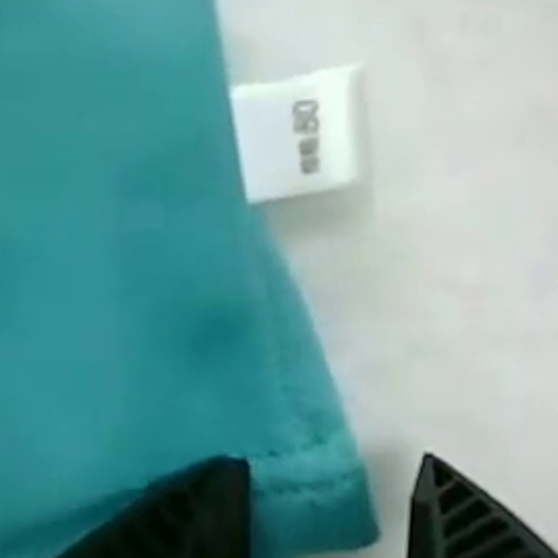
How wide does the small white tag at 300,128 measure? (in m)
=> That'd be about 0.015 meters.
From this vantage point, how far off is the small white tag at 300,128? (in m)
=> Close to 0.115 meters.
